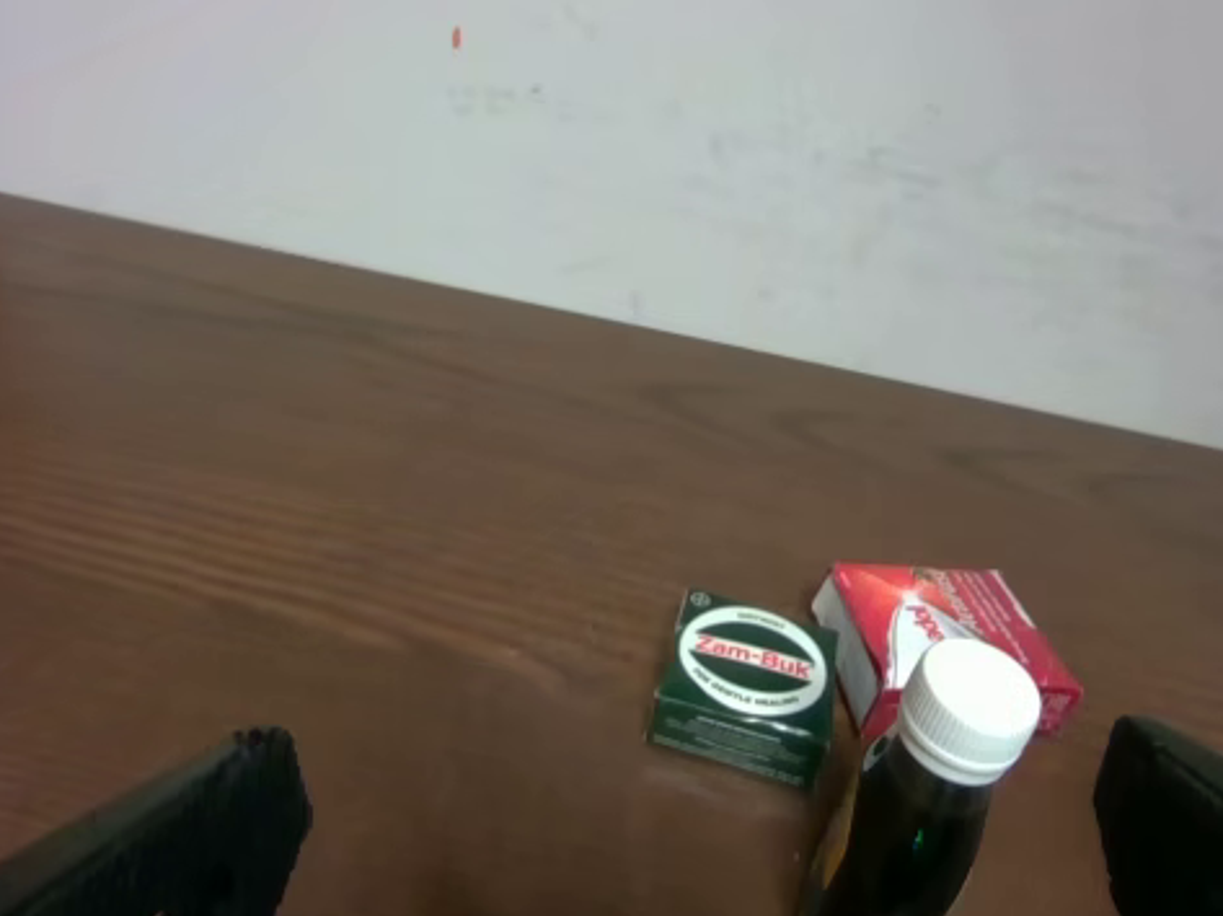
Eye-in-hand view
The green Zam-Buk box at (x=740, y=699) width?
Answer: Looks like 2.4 in.
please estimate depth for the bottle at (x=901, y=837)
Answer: 8.0 in from the camera.
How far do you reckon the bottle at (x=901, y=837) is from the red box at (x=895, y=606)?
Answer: They're about 5.5 in apart.
